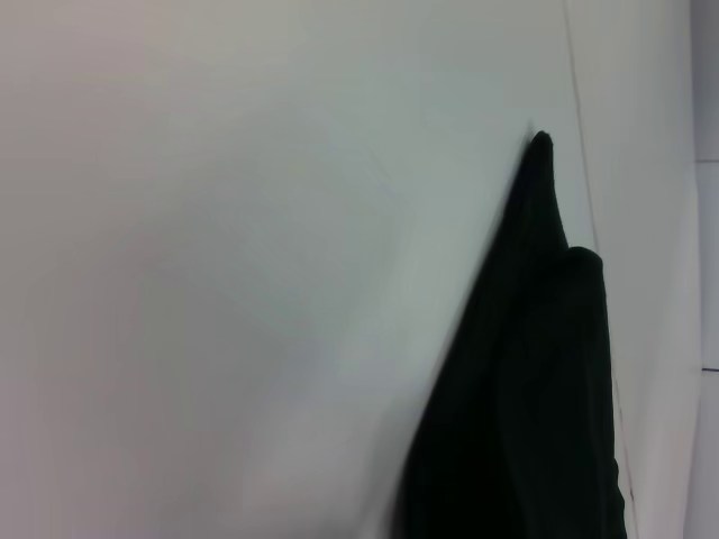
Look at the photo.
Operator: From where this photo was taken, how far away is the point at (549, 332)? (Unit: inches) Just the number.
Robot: 11.5
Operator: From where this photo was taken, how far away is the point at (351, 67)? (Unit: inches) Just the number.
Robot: 6.8
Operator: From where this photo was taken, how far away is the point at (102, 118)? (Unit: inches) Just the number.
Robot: 4.3
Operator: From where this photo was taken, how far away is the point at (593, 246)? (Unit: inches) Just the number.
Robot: 17.1
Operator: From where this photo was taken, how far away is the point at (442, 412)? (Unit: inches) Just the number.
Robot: 9.0
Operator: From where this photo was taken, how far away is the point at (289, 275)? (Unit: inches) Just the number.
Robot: 6.0
